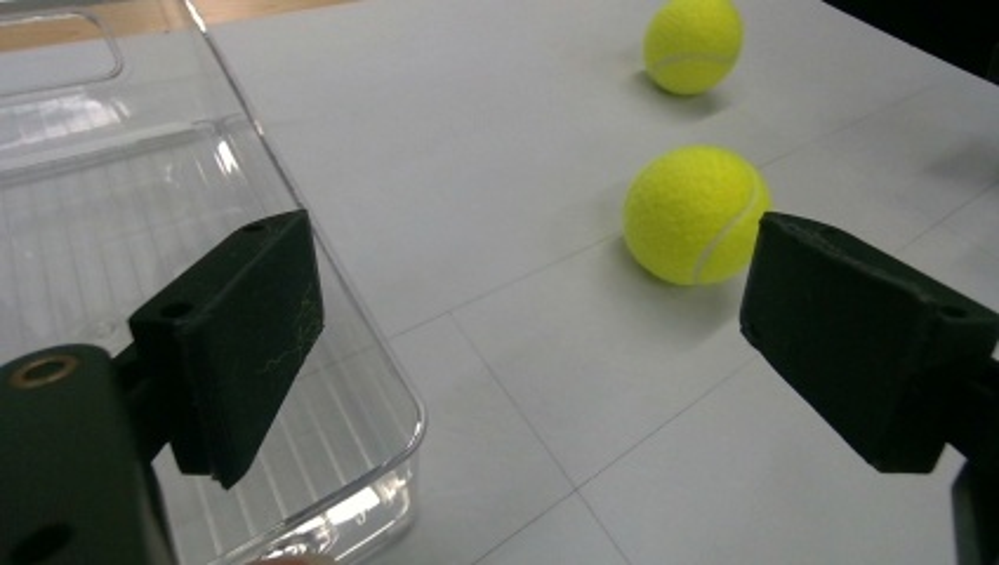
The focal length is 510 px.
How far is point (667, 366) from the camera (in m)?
0.228
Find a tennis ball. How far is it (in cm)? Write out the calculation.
Position in the image: (698, 194)
Endpoints: (669, 278), (718, 149)
Span in the image = sqrt((718 - 669)**2 + (278 - 149)**2) = 138 px
Physical span ~ 6.1 cm
Distance = focal length * physical span / span in the image = 510 * 6.1 / 138 = 22.5 cm
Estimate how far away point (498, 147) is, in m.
0.310
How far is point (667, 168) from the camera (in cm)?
22.6
